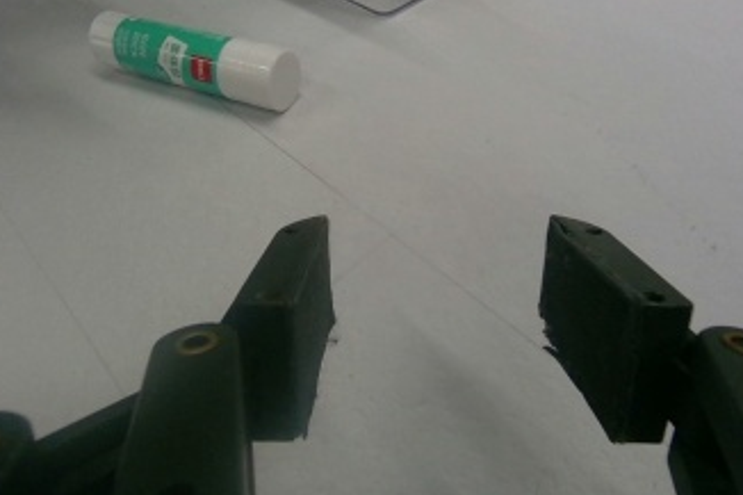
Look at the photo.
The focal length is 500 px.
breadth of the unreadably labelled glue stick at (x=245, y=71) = 2.3 centimeters
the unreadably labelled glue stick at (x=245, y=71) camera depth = 20.2 centimeters
